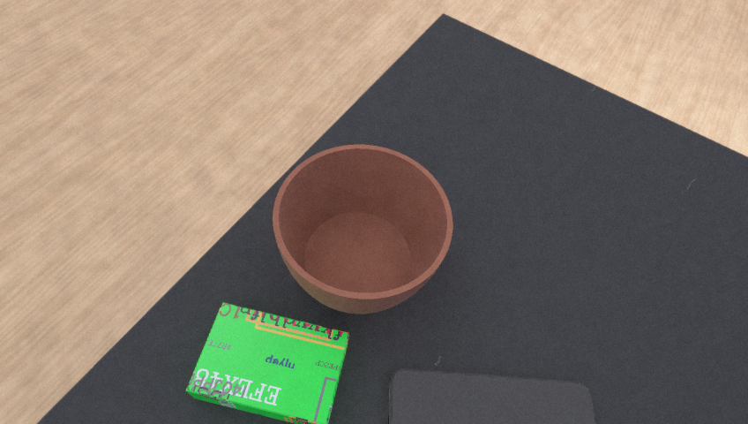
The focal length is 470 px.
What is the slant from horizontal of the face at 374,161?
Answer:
Around 85 degrees.
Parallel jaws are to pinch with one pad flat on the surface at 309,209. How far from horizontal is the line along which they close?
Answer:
Around 16 degrees.
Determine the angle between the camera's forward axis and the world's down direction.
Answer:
Around 32 degrees.
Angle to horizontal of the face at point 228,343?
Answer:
Around 0 degrees.
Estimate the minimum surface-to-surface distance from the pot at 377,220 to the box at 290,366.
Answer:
Around 0.5 inches.
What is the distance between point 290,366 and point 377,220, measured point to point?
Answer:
Around 5.8 inches.
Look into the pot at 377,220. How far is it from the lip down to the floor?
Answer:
Around 2.7 inches.
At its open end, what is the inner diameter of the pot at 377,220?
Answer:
Around 4.6 inches.
